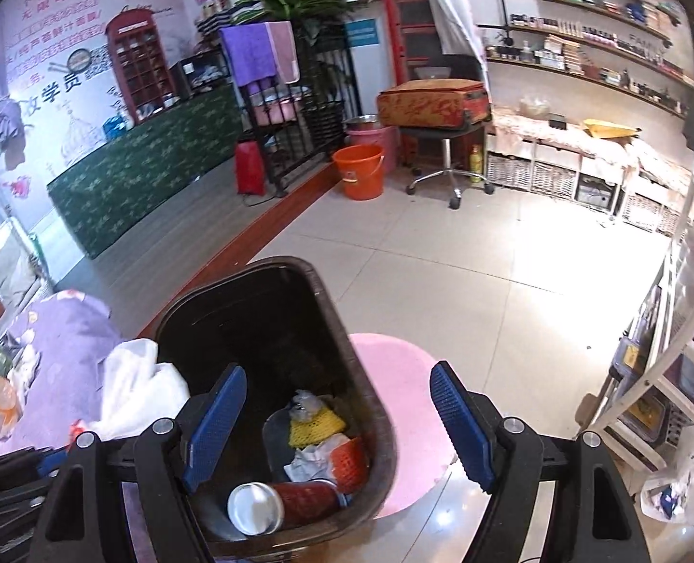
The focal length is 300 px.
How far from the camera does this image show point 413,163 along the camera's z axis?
1802 mm

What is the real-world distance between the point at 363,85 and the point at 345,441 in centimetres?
218.4

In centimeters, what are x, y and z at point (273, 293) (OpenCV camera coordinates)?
(-8.7, 1.4, 34.8)

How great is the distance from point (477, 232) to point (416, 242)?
0.961 feet

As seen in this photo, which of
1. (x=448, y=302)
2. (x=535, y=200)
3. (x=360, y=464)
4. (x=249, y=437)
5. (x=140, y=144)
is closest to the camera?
(x=360, y=464)

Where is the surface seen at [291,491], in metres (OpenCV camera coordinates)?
(-0.059, 0.229, 0.261)

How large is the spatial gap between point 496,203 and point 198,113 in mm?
2435

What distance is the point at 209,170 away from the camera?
7.713 feet

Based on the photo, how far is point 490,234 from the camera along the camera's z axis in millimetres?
1211

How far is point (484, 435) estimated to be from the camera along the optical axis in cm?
6.9

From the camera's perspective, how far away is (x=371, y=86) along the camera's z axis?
1.785 meters

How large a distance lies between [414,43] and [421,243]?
1233mm

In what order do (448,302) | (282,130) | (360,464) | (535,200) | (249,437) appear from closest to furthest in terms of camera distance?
(360,464) < (249,437) < (448,302) < (535,200) < (282,130)

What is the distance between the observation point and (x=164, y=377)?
0.431 ft

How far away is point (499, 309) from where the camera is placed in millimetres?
918

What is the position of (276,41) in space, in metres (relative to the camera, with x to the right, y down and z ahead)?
(-0.348, -1.237, 1.116)

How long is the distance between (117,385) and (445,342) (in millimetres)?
879

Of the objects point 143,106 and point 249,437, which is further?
point 143,106

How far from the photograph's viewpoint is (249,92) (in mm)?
1150

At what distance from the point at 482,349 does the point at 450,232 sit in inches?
24.49

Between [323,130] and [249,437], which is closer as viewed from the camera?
[249,437]

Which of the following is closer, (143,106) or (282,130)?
(282,130)

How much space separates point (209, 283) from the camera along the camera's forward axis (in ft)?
1.072
